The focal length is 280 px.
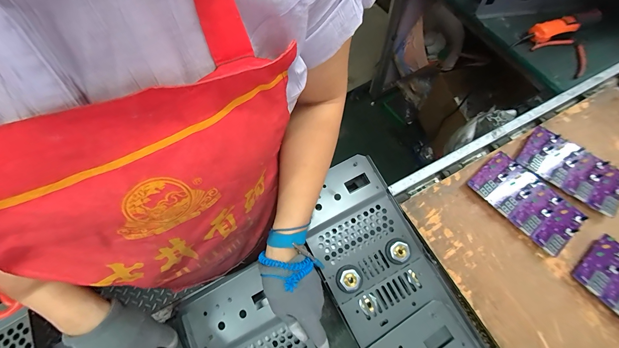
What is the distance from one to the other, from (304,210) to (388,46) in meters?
1.133

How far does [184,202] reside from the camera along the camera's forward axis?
0.220 m

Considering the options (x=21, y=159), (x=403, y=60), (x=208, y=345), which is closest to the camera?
(x=21, y=159)

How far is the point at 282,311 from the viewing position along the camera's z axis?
0.346m

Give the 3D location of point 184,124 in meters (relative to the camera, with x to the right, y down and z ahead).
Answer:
(-0.086, -0.034, 0.191)

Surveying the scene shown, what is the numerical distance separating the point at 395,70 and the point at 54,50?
59.23 inches

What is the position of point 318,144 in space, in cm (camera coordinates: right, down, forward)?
(1.1, -3.6, 34.0)

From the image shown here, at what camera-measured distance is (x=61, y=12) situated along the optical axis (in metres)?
0.140

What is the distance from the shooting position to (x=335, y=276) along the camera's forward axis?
1.362 ft

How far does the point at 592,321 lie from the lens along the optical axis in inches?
18.17

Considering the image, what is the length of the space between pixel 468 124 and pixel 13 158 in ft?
2.599

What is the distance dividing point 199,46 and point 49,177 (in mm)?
123

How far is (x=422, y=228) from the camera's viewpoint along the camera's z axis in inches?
20.85

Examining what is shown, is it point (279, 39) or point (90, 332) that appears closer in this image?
point (279, 39)

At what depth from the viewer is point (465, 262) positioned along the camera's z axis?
504mm

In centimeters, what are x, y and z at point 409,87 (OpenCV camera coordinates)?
(51.5, -44.7, 143.4)

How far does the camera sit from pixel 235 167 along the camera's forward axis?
0.756ft

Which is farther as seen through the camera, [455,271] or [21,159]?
[455,271]

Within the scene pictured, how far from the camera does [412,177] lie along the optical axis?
0.574 meters

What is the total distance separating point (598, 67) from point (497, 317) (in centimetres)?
65.6

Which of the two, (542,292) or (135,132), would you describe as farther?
(542,292)

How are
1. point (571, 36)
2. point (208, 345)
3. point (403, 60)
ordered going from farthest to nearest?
point (403, 60)
point (571, 36)
point (208, 345)

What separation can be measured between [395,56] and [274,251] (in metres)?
1.237
